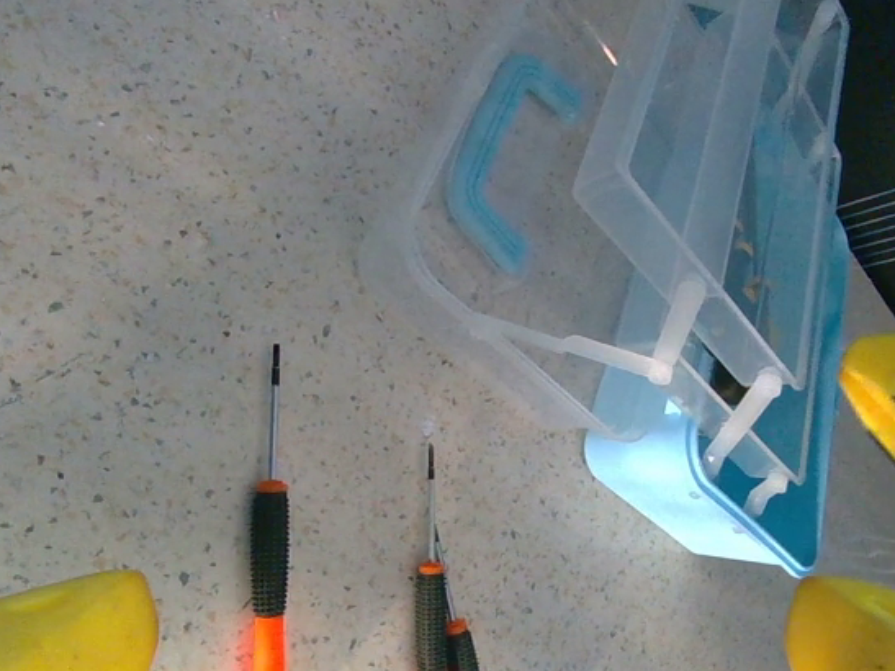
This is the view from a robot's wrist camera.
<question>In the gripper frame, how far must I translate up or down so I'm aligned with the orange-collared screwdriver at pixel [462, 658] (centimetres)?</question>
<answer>Down by 15.7 centimetres.</answer>
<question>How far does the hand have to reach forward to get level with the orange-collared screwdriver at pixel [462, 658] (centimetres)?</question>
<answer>11.8 centimetres.</answer>
